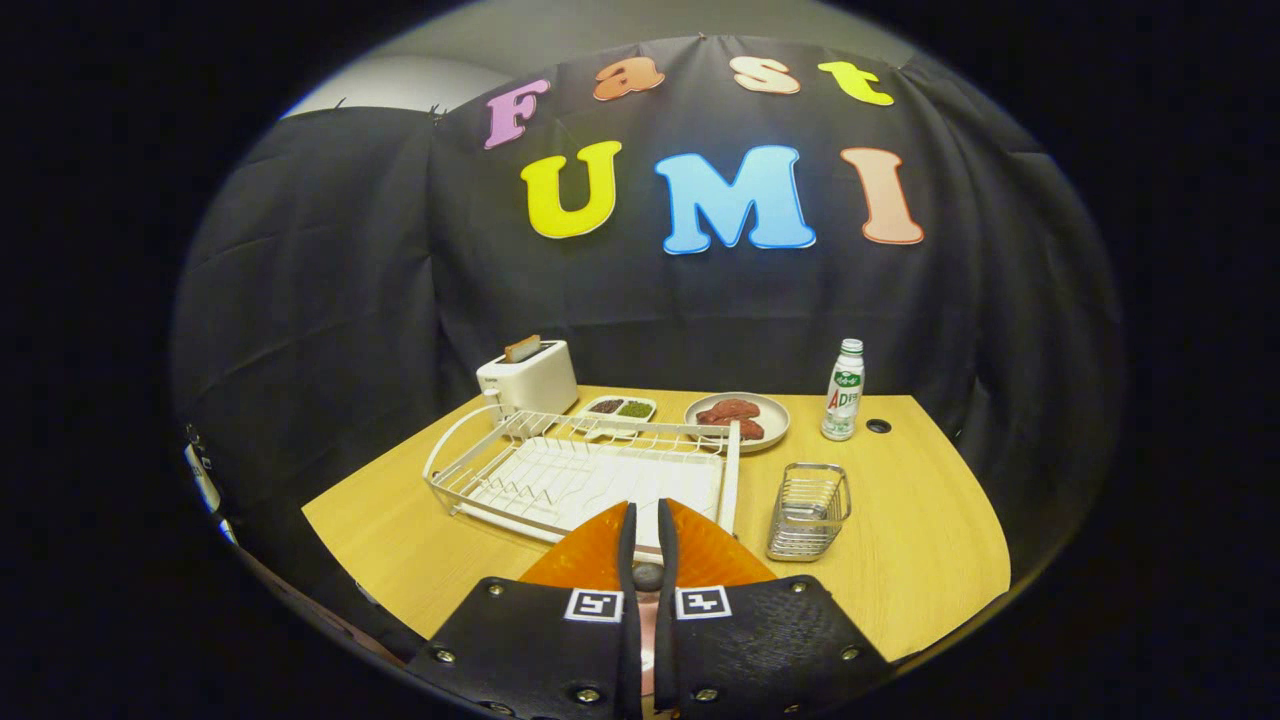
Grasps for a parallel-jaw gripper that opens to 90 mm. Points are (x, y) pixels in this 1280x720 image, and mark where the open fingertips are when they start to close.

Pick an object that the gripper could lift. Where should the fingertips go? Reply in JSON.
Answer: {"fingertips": [[769, 514], [844, 523]]}

